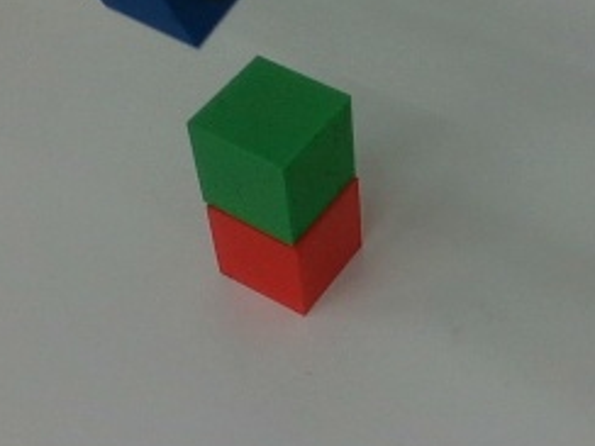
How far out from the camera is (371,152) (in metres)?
0.58

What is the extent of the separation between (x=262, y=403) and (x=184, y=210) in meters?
0.12

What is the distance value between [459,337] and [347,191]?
84 millimetres

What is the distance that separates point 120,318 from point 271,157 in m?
0.13

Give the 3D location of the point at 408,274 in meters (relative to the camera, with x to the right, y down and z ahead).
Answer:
(0.053, 0.024, 0.523)

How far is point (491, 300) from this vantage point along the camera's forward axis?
51.1 cm

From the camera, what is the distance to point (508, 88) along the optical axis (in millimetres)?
604

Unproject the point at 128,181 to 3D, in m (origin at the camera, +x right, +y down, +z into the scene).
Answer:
(-0.087, -0.021, 0.569)

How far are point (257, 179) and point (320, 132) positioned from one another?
32 millimetres

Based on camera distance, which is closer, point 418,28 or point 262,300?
point 262,300

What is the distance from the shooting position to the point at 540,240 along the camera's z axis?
0.53m

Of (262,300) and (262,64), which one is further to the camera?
(262,300)

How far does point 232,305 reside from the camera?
1.690 ft

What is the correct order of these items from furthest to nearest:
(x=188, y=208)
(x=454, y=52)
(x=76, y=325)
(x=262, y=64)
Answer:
(x=454, y=52), (x=188, y=208), (x=76, y=325), (x=262, y=64)

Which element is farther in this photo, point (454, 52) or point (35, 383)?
point (454, 52)

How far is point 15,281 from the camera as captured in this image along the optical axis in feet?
1.74

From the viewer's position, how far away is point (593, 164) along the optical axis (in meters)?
0.56

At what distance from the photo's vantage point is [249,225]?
478mm

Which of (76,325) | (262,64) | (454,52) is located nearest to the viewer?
(262,64)

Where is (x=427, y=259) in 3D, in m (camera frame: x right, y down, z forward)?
(0.063, 0.018, 0.528)

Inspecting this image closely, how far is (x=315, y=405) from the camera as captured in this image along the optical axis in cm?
47.9

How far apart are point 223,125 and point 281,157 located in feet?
0.10

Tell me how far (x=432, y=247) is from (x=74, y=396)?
0.18 meters
